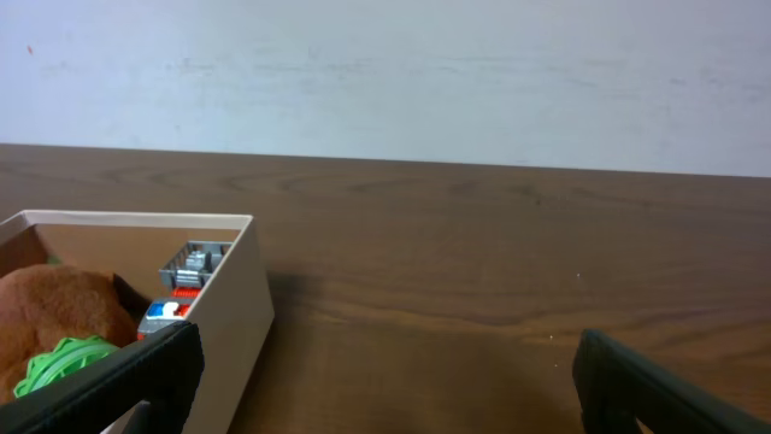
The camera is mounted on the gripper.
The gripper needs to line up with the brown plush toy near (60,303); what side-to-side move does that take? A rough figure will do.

left by 20 centimetres

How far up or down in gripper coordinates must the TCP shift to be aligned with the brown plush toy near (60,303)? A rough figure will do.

down by 8 centimetres

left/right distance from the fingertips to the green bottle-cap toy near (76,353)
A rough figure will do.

left by 17 centimetres

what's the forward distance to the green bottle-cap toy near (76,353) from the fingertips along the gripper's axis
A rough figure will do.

around 9 centimetres

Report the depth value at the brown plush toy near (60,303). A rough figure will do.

around 24 centimetres

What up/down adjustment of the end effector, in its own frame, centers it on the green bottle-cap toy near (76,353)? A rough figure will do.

down by 9 centimetres

